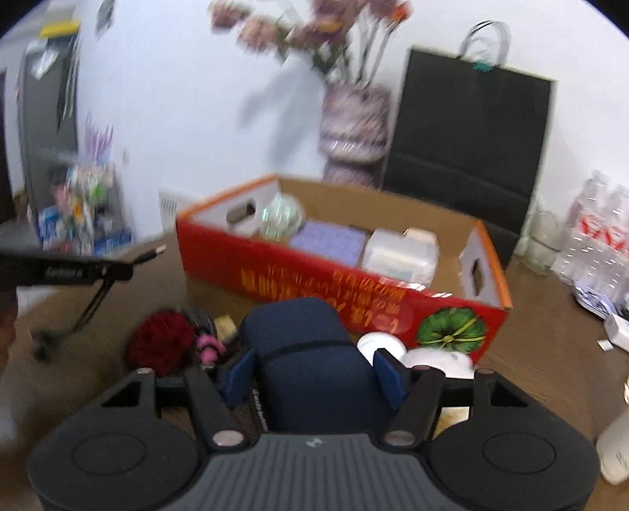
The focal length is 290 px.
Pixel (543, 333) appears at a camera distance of 281 mm.
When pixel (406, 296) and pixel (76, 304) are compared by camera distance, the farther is pixel (76, 304).
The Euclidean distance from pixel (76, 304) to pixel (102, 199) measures 1390 mm.
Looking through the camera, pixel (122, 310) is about 257 mm away.
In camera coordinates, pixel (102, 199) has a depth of 1223 mm.
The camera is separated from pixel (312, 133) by 626 mm.
